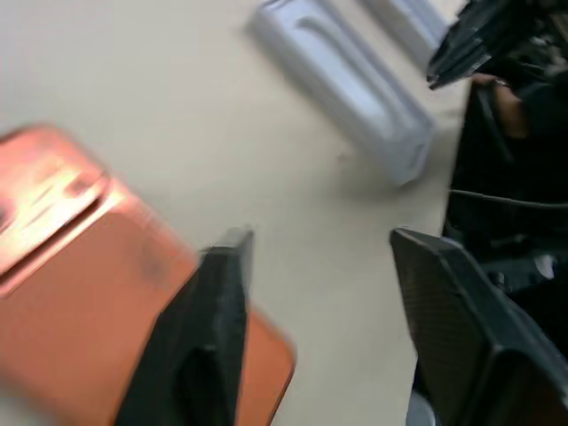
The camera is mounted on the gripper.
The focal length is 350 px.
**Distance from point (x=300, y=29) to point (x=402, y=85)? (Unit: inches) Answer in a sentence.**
The 3D distance between point (x=402, y=85) and point (x=300, y=29) comes to 4.6 in.

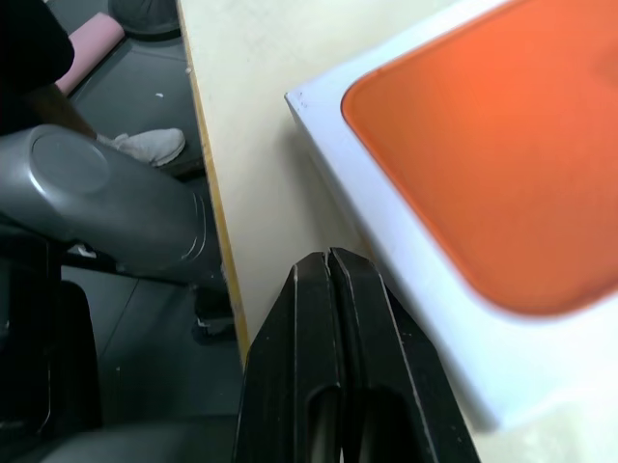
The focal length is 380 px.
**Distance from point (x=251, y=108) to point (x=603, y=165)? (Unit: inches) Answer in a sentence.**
The 3D distance between point (x=603, y=165) and point (x=251, y=108) comes to 4.8 in.

